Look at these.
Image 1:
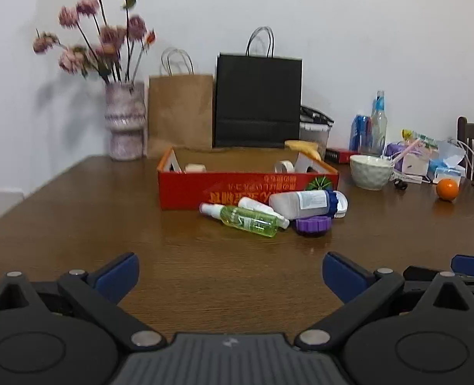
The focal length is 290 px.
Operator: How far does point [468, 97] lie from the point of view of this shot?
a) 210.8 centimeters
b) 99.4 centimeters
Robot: b
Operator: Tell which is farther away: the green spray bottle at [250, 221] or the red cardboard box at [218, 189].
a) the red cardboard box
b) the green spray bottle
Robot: a
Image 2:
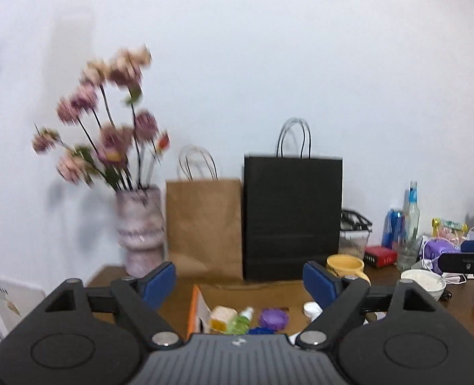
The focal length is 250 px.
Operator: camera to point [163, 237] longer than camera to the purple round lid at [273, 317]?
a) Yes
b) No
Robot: a
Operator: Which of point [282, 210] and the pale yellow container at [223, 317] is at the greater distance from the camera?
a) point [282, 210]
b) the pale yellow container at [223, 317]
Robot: a
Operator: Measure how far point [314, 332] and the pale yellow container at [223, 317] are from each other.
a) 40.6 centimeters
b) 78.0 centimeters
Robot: a
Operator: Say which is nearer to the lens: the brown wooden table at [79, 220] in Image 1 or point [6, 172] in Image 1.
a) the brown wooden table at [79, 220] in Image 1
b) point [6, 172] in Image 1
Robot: a
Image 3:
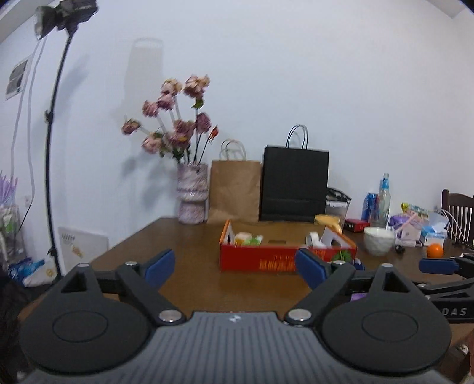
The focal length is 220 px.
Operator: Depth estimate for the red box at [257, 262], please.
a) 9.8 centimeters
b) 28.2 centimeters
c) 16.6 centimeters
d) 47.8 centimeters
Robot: d
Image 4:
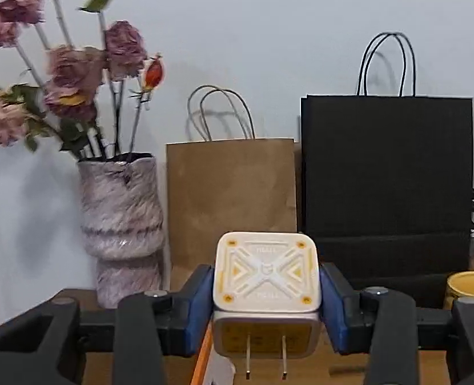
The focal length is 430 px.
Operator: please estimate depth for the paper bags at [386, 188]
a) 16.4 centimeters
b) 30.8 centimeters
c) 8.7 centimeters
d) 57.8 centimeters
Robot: d
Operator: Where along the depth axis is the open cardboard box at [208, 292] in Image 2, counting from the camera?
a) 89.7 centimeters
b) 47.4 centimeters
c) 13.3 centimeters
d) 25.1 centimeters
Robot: b
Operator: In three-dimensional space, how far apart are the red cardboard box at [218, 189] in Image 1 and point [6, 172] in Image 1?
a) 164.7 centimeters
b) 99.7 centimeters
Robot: b
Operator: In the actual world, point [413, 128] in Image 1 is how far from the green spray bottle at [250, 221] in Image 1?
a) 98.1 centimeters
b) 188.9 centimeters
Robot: a
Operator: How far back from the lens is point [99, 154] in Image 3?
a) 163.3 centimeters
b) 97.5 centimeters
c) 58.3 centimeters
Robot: b
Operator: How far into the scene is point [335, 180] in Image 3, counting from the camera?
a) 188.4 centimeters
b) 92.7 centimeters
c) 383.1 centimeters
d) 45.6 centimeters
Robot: b
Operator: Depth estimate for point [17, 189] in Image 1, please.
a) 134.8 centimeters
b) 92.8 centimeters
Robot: b
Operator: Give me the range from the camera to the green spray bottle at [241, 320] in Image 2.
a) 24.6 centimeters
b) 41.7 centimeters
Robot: b
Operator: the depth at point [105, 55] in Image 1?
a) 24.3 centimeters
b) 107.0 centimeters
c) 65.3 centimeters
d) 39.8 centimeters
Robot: c
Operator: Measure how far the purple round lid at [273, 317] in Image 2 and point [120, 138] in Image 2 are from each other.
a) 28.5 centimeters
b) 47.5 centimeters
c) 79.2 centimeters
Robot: b
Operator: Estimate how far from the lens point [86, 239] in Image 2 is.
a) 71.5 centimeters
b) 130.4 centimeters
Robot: a
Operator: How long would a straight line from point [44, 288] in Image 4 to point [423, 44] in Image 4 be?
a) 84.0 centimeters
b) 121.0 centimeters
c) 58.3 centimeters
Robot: a
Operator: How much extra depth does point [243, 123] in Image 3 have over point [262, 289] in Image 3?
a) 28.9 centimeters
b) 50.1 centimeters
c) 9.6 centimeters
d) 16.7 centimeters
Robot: b
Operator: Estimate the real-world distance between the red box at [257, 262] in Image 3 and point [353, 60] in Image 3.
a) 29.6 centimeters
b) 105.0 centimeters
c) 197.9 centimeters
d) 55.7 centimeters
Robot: b
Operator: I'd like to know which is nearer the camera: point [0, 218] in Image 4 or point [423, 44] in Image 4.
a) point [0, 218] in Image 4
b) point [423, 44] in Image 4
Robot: b
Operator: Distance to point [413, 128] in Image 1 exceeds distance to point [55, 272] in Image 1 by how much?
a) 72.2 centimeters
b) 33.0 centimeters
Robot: a
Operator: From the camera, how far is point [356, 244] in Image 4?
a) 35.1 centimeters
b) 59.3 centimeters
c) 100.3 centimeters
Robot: b
